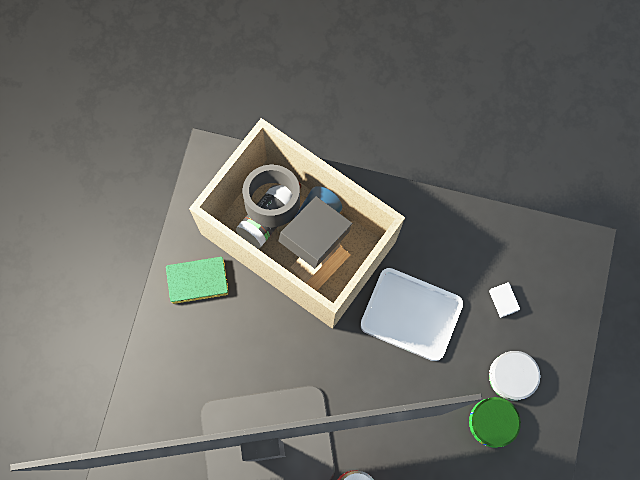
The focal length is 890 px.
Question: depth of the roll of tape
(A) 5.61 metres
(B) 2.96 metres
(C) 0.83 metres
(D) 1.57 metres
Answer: D

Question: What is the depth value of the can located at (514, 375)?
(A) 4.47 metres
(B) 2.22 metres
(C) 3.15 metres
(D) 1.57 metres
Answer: D

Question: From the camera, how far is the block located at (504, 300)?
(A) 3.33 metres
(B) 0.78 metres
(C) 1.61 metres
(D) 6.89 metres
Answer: C

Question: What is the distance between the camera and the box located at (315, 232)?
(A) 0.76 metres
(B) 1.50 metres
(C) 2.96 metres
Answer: B

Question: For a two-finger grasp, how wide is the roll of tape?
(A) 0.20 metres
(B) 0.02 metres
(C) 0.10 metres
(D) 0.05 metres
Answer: C

